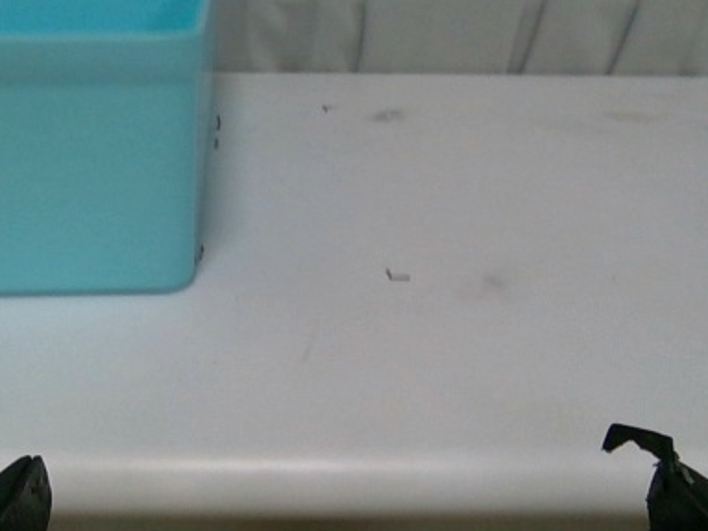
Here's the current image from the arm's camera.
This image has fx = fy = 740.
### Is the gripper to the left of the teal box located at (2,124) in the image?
no

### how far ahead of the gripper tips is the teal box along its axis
In the pointing direction, the distance still to close between the jaws and the teal box is 8.4 in.

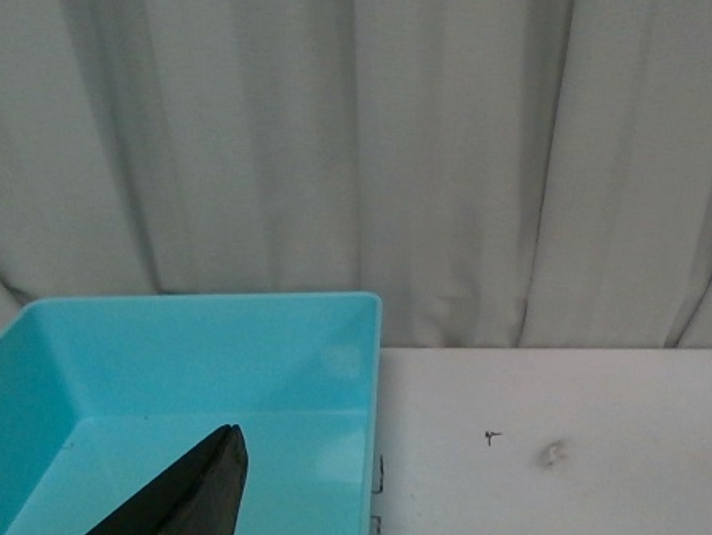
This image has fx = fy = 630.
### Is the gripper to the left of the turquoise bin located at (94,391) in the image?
no

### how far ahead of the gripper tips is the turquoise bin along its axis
In the pointing direction, the distance still to close between the jaws and the turquoise bin is 11.4 in.

